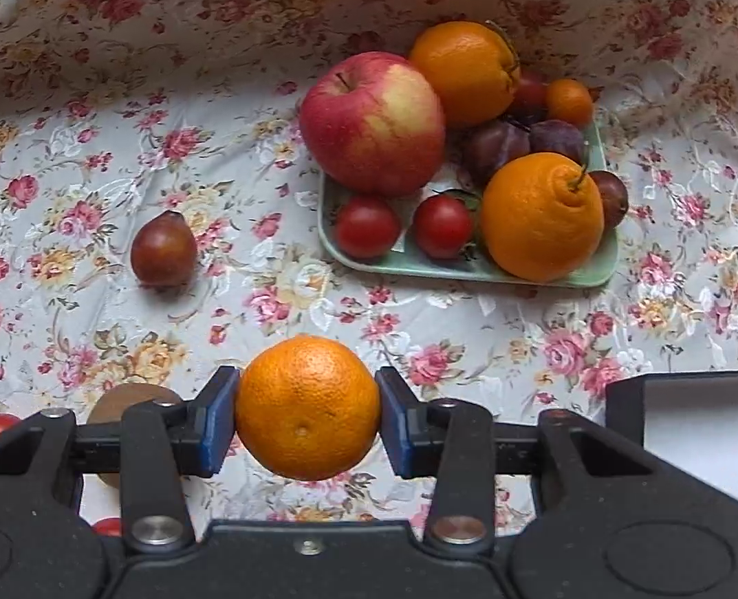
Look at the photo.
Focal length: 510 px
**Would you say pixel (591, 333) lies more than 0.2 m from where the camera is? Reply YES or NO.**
YES

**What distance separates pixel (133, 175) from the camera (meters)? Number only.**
0.286

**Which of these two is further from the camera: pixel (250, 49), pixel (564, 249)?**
pixel (250, 49)

